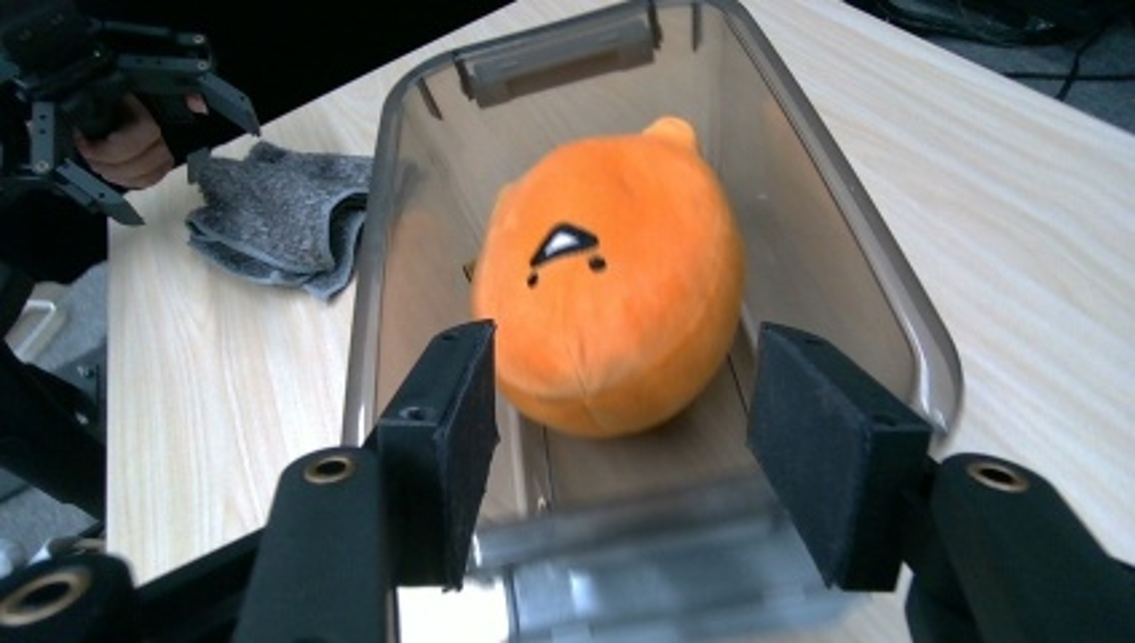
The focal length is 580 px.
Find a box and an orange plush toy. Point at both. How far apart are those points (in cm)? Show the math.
Box: pixel (635, 542), depth ≈ 13.7 cm
Orange plush toy: pixel (608, 274), depth ≈ 20.7 cm
Offset in the image plane ≈ 6.9 cm
Depth offset = 20.7 - 13.7 = 7.0 cm
Total distance = sqrt(offset in the image plane^2 + depth offset^2) = sqrt(6.9^2 + 7.0^2) = 9.8 cm
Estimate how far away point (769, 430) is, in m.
0.097
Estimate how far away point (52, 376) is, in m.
1.268
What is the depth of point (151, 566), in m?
0.300
